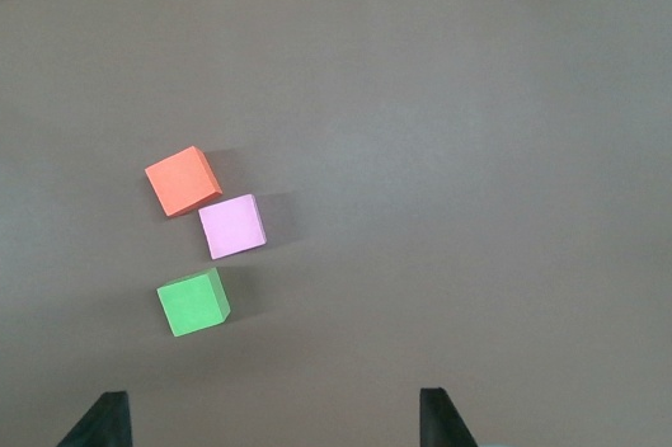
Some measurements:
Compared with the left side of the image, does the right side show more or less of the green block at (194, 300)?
less
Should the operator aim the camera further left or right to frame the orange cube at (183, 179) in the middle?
left
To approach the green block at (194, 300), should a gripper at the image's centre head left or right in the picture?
left
